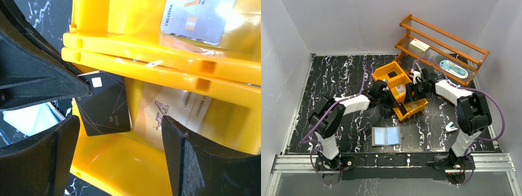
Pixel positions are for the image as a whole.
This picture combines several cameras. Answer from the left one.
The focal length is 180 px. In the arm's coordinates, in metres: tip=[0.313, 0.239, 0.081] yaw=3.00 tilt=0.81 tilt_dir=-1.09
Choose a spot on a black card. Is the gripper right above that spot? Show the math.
Black card: pixel (104, 104)
Where the gripper would land: (148, 102)
Offset right in the image ≈ -0.038 m
Offset up in the image ≈ 0.000 m
Image right, in the arm's axes = (cos(yaw), sin(yaw)) = (cos(3.00), sin(3.00)) = (-0.990, 0.141)
Image up, in the arm's axes = (-sin(yaw), cos(yaw)) = (-0.141, -0.990)
Move = offset right × image right + offset up × image up = -0.038 × (-0.990, 0.141) + 0.000 × (-0.141, -0.990) = (0.038, -0.005) m
Goal = tip + move = (0.313, 0.239) + (0.038, -0.005) = (0.351, 0.234) m
Distance to move = √(0.038² + (-0.005)²) = 0.038 m
Lined up (within 0.02 m)? 0.038 ≥ 0.02, so no
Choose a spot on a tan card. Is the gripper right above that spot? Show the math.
Tan card: pixel (172, 108)
Where the gripper would land: (148, 102)
Offset right in the image ≈ 0.027 m
Offset up in the image ≈ -0.003 m
Image right, in the arm's axes = (cos(yaw), sin(yaw)) = (cos(3.00), sin(3.00)) = (-0.990, 0.141)
Image up, in the arm's axes = (-sin(yaw), cos(yaw)) = (-0.141, -0.990)
Move = offset right × image right + offset up × image up = 0.027 × (-0.990, 0.141) + (-0.003) × (-0.141, -0.990) = (-0.026, 0.007) m
Goal = tip + move = (0.313, 0.239) + (-0.026, 0.007) = (0.287, 0.246) m
Distance to move = √((-0.026)² + 0.007²) = 0.027 m
Lined up (within 0.02 m)? 0.027 ≥ 0.02, so no
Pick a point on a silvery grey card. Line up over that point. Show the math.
Silvery grey card: pixel (197, 16)
Where the gripper would land: (148, 102)
Offset right in the image ≈ 0.045 m
Offset up in the image ≈ 0.082 m
Image right, in the arm's axes = (cos(yaw), sin(yaw)) = (cos(3.00), sin(3.00)) = (-0.990, 0.141)
Image up, in the arm's axes = (-sin(yaw), cos(yaw)) = (-0.141, -0.990)
Move = offset right × image right + offset up × image up = 0.045 × (-0.990, 0.141) + 0.082 × (-0.141, -0.990) = (-0.056, -0.075) m
Goal = tip + move = (0.313, 0.239) + (-0.056, -0.075) = (0.257, 0.164) m
Distance to move = √((-0.056)² + (-0.075)²) = 0.094 m
Lined up before the move (within 0.02 m)? 0.094 ≥ 0.02, so no
